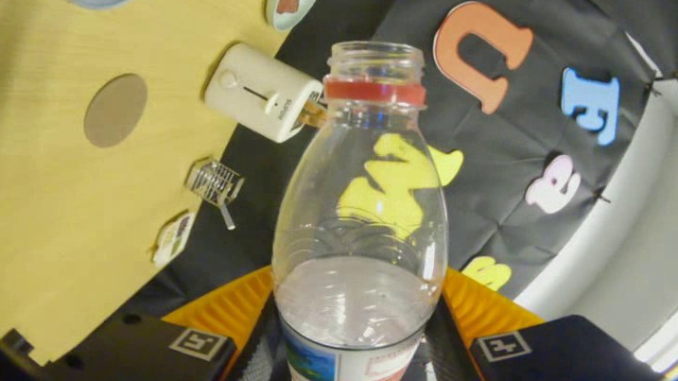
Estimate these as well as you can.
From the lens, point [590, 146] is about 92cm away.
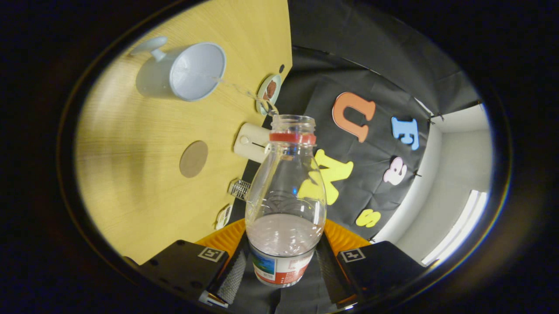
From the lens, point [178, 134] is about 24cm away.
